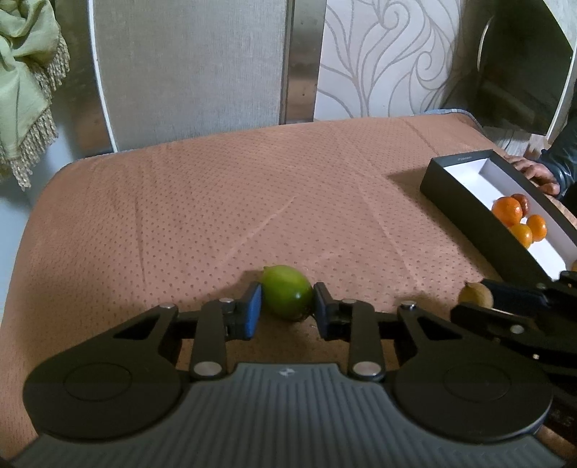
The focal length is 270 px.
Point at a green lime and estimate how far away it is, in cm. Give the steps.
Location: (287, 292)
Edge pixels: (283, 265), (291, 321)
Apparent size = √((291 - 283)² + (321 - 265)²) = 57 px
Real size ≈ 3.2 cm
Distance from the camera = focal length · real size / apparent size = 270 · 3.2 / 57 = 15.2 cm
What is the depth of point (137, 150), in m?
0.306
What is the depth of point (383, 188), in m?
0.272
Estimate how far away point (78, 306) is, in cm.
14.7
